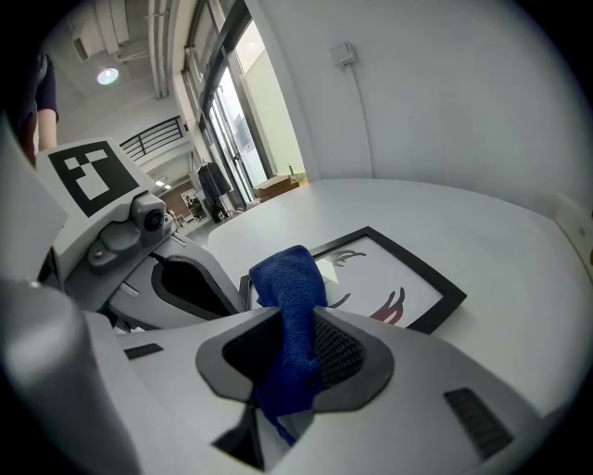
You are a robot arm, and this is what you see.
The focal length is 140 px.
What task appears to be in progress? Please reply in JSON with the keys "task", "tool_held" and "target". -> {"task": "wiping a framed picture", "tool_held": "blue cloth", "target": "black-framed picture"}
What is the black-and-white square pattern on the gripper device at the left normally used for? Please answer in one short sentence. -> Such a marker is normally used to let a camera system identify and track the position and orientation of the device.
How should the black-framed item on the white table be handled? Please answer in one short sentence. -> It should be held by its frame and moved gently, so that its front surface is not scratched or smudged.
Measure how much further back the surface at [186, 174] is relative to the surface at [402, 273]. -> It's 3268 millimetres deeper.
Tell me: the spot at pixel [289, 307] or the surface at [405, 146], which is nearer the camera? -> It's the spot at pixel [289, 307].
